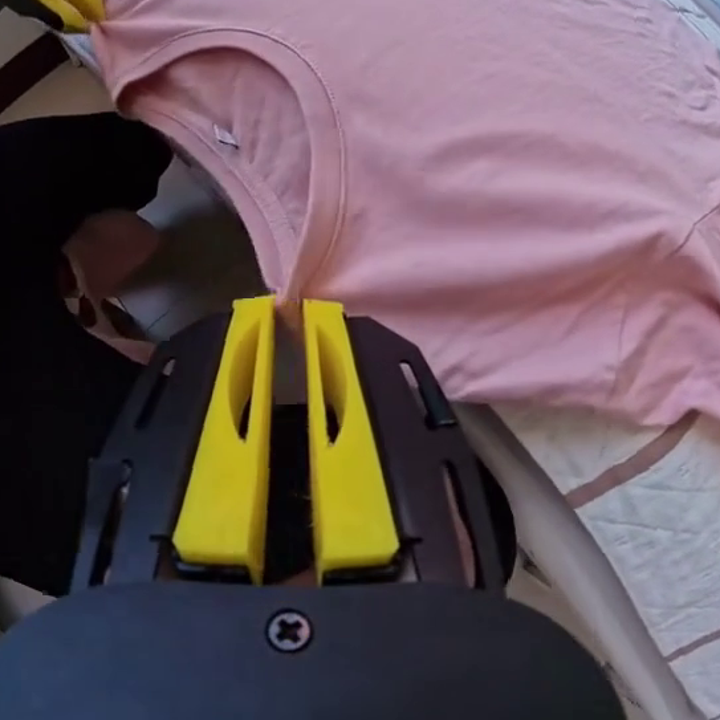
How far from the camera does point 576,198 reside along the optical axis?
0.164 meters

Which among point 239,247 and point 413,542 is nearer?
point 413,542

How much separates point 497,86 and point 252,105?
0.155 m

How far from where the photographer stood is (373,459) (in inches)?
3.07

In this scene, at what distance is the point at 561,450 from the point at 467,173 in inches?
6.48

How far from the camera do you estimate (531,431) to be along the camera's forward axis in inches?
8.53

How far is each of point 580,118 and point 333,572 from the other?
250 mm

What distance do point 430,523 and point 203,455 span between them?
4.8 centimetres

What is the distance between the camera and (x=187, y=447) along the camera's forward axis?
0.236 ft

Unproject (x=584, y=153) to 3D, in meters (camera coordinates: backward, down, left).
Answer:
(-0.170, -0.111, -0.129)

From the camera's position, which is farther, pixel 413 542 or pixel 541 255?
pixel 541 255

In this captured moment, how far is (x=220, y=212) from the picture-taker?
0.815 meters

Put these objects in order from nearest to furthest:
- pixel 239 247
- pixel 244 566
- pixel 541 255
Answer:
1. pixel 244 566
2. pixel 541 255
3. pixel 239 247

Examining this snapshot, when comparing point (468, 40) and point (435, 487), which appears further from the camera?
point (468, 40)

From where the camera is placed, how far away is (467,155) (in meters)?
0.174

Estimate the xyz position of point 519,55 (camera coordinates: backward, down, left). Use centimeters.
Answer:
(-17.7, -18.6, -10.9)

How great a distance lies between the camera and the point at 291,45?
18.4 centimetres

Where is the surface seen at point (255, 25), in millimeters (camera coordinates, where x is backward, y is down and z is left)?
(-185, -229, 61)

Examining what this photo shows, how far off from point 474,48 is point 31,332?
1.322 ft

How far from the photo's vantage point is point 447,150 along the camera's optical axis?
17.4 cm

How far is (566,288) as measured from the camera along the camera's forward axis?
6.89 inches

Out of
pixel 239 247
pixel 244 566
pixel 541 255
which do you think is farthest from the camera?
pixel 239 247

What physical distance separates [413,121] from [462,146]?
3.1cm
